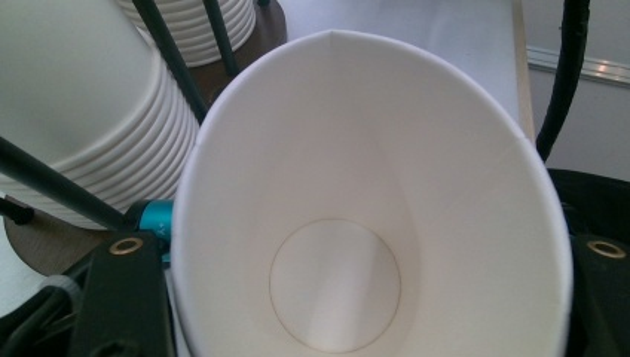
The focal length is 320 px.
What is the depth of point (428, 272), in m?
0.103
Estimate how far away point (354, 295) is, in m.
0.124
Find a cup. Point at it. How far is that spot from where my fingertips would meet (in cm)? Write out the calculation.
Where the fingertips would meet: at (342, 200), depth: about 11.4 cm
Cup: at (357, 194), depth: about 12.6 cm
Forward = object depth - fingertip depth = 12.6 - 11.4 = 1.2 cm
Right of the fingertips: about 0.7 cm
Down from the fingertips: about -0.1 cm
Total distance = sqrt(forward^2 + right^2 + down^2) = sqrt(1.2^2 + 0.7^2 + (-0.1)^2) = 1.4 cm
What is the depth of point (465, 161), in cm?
8.6
